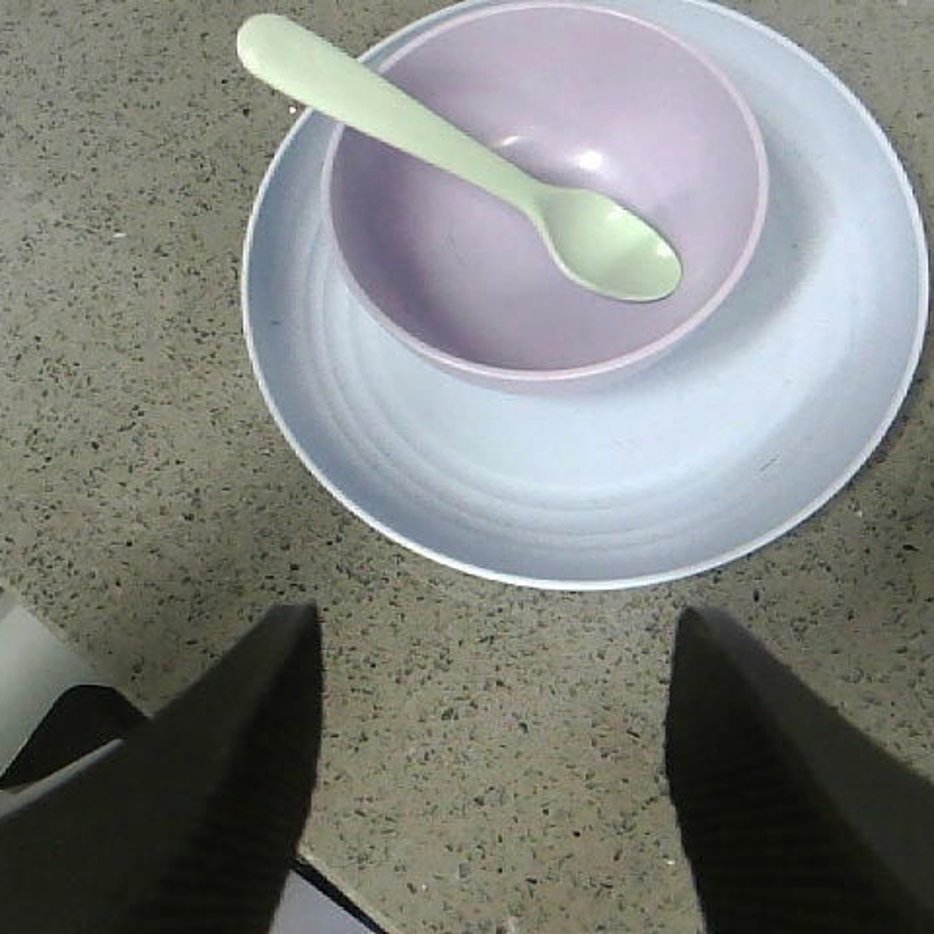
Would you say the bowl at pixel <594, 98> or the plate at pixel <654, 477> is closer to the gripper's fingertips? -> The plate.
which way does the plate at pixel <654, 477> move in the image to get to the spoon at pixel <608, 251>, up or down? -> Up.
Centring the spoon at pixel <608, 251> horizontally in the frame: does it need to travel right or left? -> Left.
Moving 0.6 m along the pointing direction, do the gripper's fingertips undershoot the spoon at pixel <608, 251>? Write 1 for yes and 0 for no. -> 0
